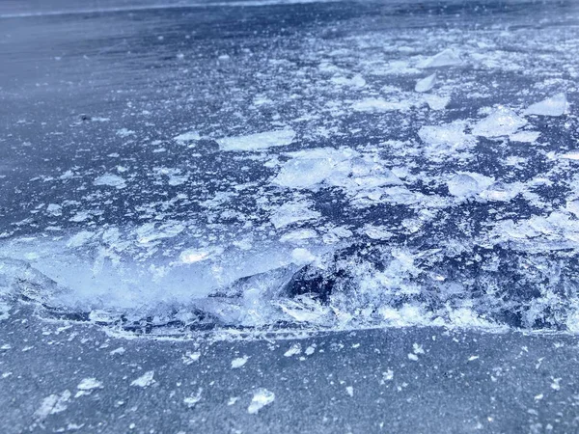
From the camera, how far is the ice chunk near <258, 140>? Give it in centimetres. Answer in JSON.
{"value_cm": 157.6}
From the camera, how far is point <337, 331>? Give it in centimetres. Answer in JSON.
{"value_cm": 105.0}
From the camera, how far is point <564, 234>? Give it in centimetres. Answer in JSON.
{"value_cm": 117.5}
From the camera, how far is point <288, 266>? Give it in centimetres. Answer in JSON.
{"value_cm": 115.2}
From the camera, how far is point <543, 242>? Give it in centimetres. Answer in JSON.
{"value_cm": 116.3}
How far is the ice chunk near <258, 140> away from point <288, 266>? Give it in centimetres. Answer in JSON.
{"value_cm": 52.5}
